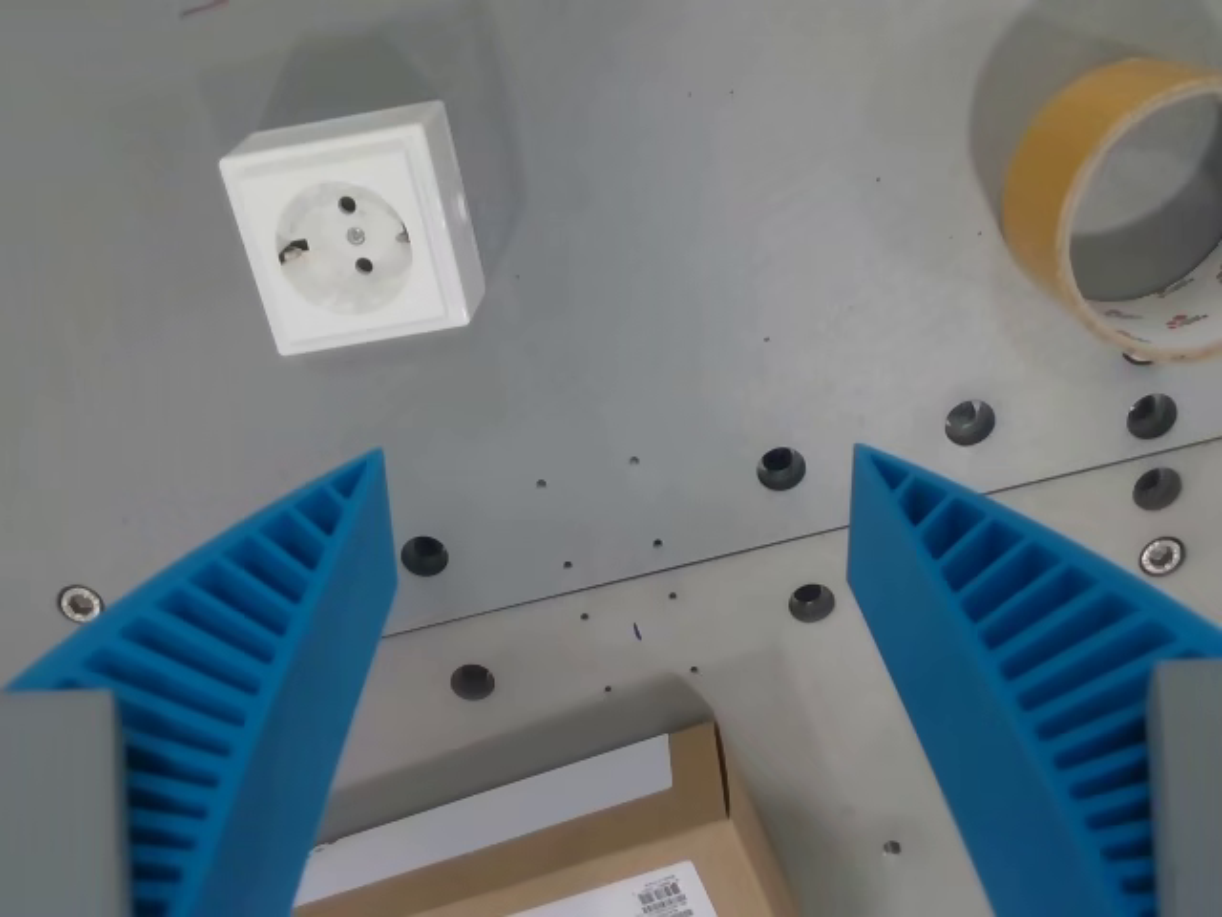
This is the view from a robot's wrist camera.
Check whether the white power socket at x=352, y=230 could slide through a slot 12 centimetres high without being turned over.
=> yes
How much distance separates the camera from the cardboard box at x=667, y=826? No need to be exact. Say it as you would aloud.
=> forty-two centimetres
